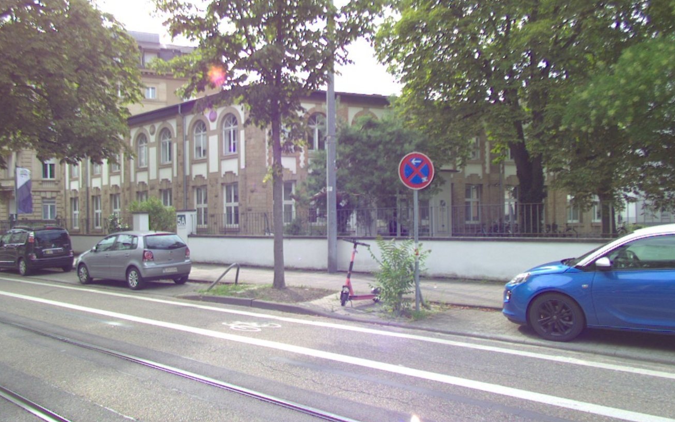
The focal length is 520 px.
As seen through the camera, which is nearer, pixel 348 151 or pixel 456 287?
pixel 456 287

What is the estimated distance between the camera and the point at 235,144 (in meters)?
26.6

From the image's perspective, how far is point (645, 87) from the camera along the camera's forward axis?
1551 cm

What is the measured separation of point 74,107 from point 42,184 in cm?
2958

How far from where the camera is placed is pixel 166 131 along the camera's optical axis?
29.7m

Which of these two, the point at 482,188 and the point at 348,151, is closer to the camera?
the point at 348,151

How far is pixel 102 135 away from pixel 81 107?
1.81 meters

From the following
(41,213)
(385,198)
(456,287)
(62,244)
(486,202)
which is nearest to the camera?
(456,287)

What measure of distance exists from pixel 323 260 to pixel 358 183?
18.3ft

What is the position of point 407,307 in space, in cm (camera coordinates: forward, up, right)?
(901, -160, 116)

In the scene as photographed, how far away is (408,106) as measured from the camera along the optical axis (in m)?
21.9

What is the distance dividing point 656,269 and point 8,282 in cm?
1597

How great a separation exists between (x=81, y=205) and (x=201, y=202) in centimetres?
1294

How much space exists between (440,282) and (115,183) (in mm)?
26419

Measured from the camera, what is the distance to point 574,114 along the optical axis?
17.5 metres

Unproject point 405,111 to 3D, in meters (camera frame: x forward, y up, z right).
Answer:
(21.72, 3.92, 2.71)

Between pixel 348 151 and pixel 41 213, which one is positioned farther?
pixel 41 213

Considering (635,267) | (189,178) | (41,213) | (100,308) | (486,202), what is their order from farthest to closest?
(41,213) > (486,202) > (189,178) > (100,308) > (635,267)

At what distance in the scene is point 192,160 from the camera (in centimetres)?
2805

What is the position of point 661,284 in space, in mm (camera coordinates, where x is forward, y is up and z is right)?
(6441, -818, 3676)

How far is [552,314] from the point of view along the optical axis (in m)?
7.04

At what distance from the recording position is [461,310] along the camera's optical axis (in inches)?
367

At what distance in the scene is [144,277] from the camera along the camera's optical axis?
12.2 m
